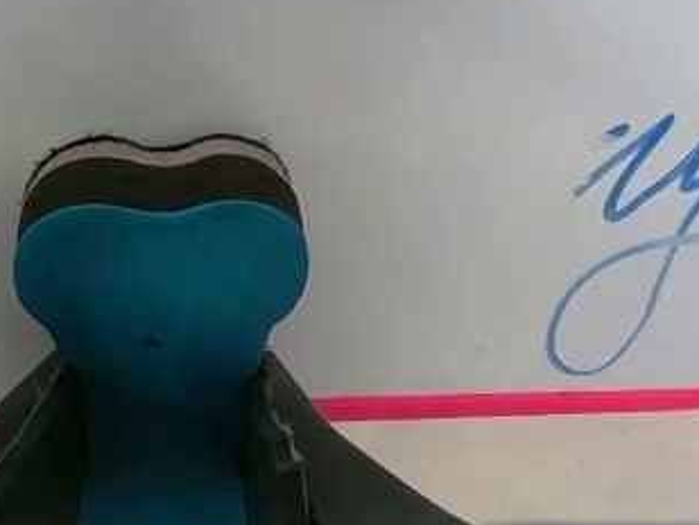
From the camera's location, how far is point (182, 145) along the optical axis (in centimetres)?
13.4

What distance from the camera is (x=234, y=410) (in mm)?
131

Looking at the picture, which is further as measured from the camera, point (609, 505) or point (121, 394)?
point (609, 505)

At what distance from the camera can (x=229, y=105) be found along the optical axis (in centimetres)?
13.7

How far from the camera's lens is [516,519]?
0.23 metres

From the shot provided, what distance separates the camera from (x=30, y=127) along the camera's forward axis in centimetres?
13.2

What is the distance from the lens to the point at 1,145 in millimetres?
132

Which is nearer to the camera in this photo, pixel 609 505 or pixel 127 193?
pixel 127 193

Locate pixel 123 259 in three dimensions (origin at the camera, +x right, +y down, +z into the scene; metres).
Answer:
(-0.030, 0.000, 0.114)

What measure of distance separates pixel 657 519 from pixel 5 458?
7.22 inches

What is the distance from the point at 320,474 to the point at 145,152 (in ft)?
0.18

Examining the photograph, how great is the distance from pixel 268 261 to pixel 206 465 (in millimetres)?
37

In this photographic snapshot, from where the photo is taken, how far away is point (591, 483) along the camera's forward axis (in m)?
0.23

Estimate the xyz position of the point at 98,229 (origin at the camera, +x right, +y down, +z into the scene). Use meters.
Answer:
(-0.032, -0.004, 0.111)

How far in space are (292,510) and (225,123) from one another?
2.87 inches

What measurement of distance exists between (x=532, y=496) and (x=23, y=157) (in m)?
0.15

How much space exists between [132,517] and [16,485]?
0.06m

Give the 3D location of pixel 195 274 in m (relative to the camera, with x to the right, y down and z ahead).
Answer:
(-0.021, 0.002, 0.117)

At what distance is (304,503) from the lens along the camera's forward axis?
0.09 m

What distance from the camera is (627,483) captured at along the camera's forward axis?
0.23m
